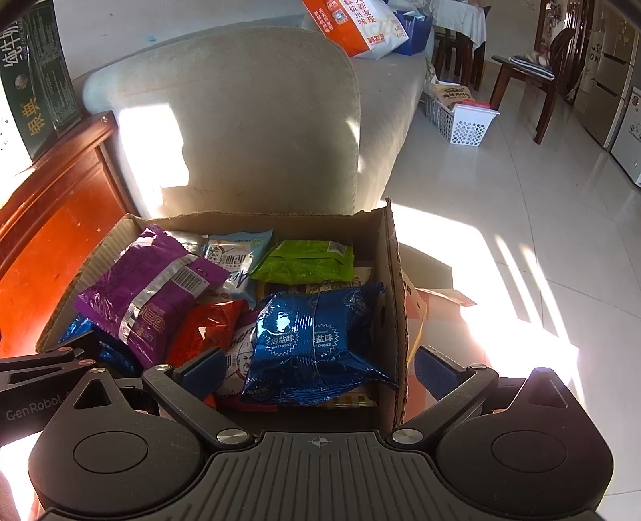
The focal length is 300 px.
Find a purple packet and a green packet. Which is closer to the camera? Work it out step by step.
Purple packet: at (148, 291), depth ≈ 19.9 cm
Green packet: at (295, 261), depth ≈ 24.4 cm
Depths: 19.9 < 24.4
Closer: purple packet
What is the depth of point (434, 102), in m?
1.173
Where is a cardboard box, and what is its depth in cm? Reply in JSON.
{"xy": [370, 232], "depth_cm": 27.2}
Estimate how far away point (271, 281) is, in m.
0.243
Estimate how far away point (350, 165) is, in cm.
25.8
